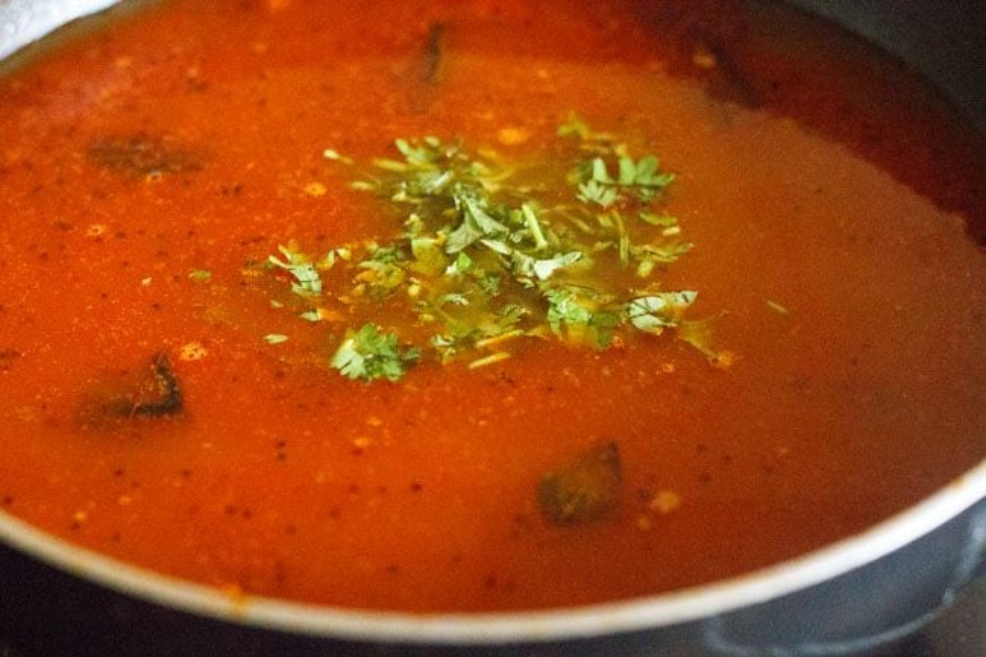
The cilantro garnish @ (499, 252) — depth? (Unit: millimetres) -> 404
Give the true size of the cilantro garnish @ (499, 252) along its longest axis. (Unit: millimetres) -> 85
